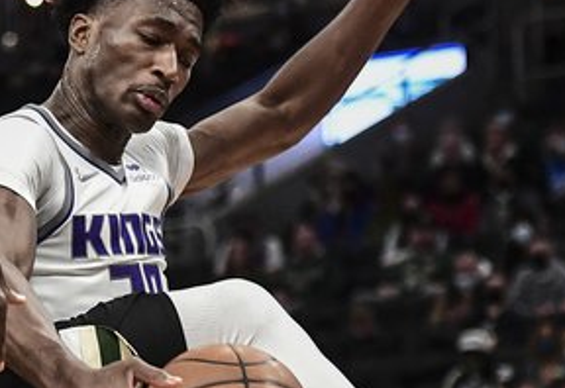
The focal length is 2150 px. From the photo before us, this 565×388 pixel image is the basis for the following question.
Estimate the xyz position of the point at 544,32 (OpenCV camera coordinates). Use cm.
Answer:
(258, -159, 2146)

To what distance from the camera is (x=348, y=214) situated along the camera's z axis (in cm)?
1862

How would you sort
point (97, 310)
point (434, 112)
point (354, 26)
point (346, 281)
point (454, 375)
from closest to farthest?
point (97, 310) < point (354, 26) < point (454, 375) < point (346, 281) < point (434, 112)

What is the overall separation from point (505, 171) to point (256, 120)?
12.3m

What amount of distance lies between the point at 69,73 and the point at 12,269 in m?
0.99

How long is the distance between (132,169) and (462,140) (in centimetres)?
1378

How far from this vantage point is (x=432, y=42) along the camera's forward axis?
21.4 m

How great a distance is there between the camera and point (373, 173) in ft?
66.6

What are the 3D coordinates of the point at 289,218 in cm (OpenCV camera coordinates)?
(6, 23, 2007)

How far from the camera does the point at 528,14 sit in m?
21.6

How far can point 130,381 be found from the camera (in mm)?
3798

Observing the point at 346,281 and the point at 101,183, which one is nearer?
the point at 101,183

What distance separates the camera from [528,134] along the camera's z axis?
19103 mm

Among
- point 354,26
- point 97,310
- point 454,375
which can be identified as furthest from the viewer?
point 454,375

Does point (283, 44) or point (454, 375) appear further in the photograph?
point (283, 44)

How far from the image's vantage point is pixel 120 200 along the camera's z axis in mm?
4850

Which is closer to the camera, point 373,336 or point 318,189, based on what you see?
point 373,336

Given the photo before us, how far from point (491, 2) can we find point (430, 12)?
0.61 meters

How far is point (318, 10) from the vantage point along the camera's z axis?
22349mm

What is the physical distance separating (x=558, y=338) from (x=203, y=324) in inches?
393

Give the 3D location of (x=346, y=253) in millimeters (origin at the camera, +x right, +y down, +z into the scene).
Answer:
(527, 495, 17856)

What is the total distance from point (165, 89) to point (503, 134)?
1359cm

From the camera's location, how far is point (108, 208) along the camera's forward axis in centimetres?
481
